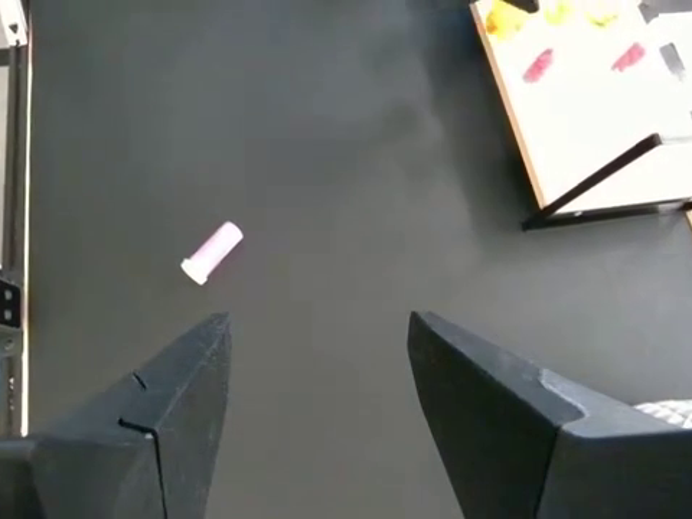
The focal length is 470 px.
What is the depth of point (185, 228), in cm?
47.5
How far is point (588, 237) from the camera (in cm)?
50.2
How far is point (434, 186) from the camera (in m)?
0.51
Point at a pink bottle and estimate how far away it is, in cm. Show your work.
Position in the image: (198, 265)
Edge pixels: (189, 275), (237, 227)
Span in pixels = √((237 - 189)² + (275 - 227)²) = 68 px
Actual span ≈ 6.6 cm
Depth = focal length × actual span / span in pixels = 470 × 6.6 / 68 = 45.6 cm
